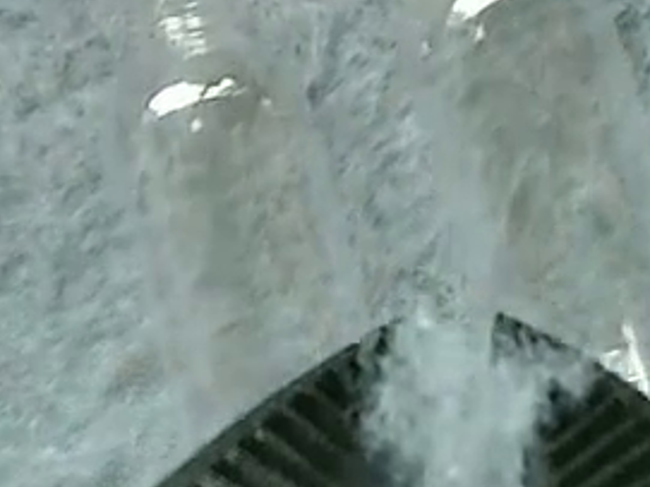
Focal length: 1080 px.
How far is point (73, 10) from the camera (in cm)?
25.1
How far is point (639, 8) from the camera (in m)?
0.232
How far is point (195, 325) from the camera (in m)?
0.246
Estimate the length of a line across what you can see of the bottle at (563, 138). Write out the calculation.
Physical span ≈ 4.6 cm
Edges: (439, 177), (643, 114)
Span in pixels = √((643 − 439)² + (177 − 114)²) = 214 px
